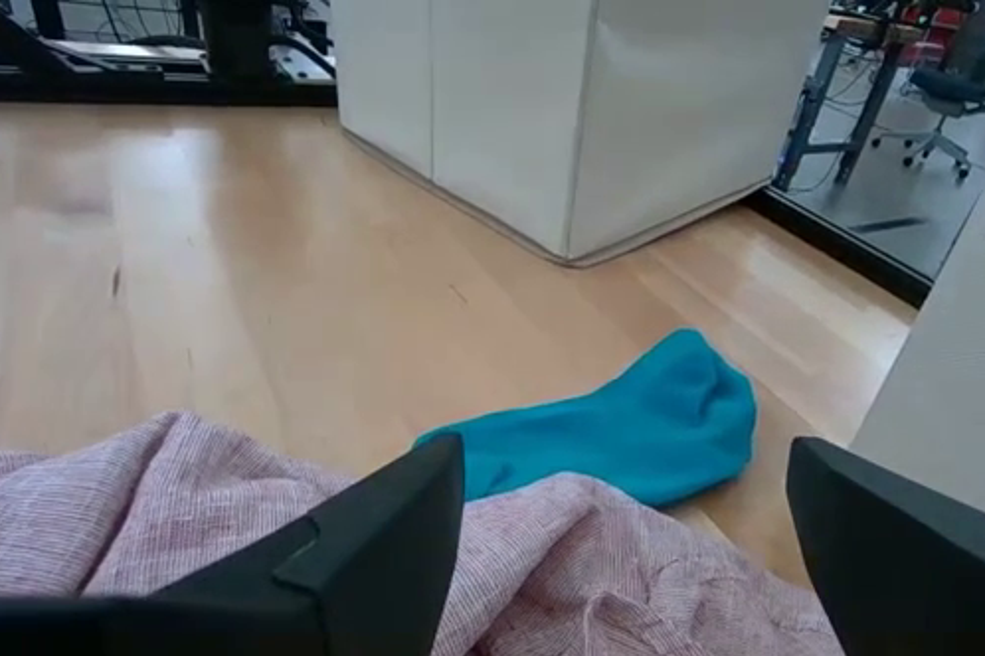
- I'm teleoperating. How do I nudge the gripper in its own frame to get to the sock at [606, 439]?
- Right 1 millimetre, then down 82 millimetres, then forward 165 millimetres.
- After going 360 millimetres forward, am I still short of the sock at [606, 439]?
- No.
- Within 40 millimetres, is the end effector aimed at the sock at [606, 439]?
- No.
